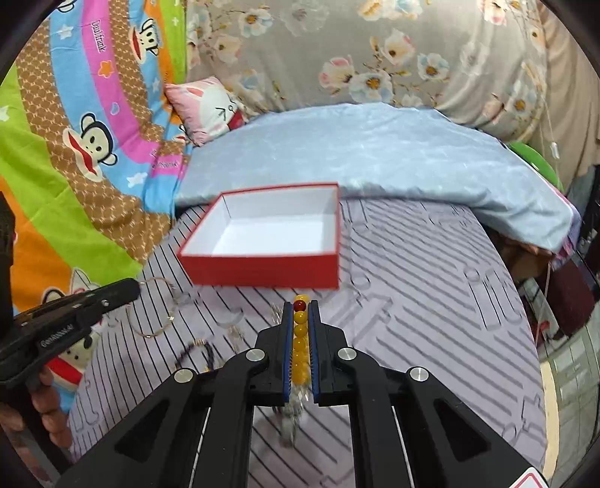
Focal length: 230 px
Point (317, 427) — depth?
Approximately 184 mm
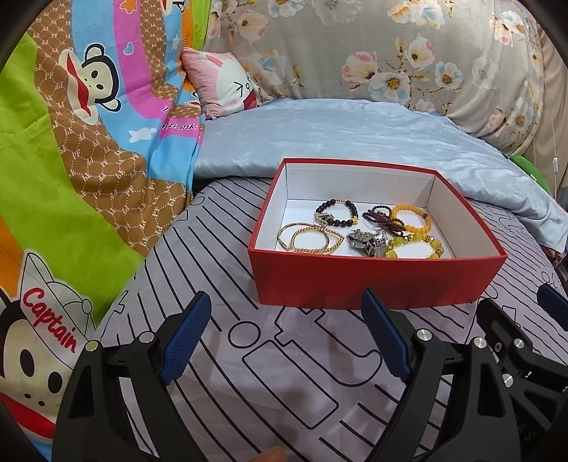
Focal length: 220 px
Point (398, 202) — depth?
Approximately 296 mm
